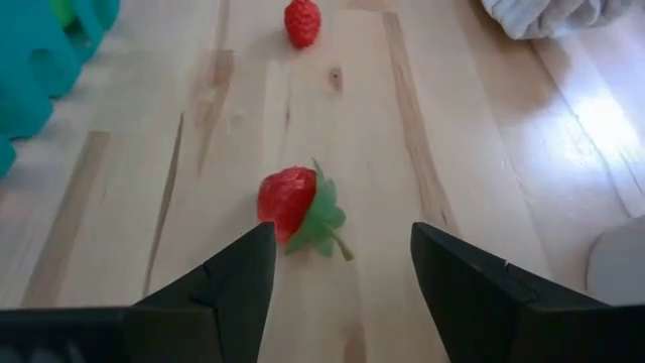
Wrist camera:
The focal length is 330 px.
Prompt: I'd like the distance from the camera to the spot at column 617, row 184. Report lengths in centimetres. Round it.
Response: 18 centimetres

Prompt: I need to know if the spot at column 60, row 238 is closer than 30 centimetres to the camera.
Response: Yes

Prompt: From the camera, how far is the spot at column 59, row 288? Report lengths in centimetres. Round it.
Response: 13 centimetres

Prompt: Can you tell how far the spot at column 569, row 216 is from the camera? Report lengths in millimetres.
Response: 166 millimetres

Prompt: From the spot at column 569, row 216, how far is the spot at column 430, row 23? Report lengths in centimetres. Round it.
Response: 15 centimetres

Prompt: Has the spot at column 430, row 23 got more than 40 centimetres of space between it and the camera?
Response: No

